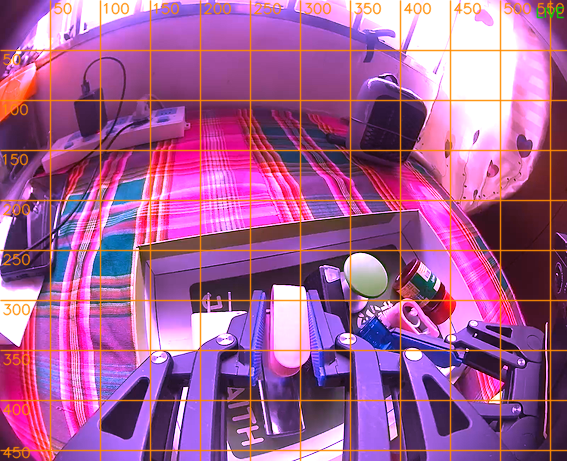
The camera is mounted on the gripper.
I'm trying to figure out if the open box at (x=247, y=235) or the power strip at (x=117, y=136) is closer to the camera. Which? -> The open box
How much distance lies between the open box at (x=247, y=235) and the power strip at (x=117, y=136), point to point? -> About 10.1 in
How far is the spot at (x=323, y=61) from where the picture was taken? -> About 12.4 in
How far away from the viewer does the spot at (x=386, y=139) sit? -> About 10.7 in
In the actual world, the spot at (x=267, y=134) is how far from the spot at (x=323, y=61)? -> About 8.7 in
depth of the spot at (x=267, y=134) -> About 11.7 in
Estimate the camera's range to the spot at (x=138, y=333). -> About 3.3 in
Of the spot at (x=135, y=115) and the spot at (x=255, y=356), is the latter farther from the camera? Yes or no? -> No
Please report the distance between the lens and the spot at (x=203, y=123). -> About 11.6 in
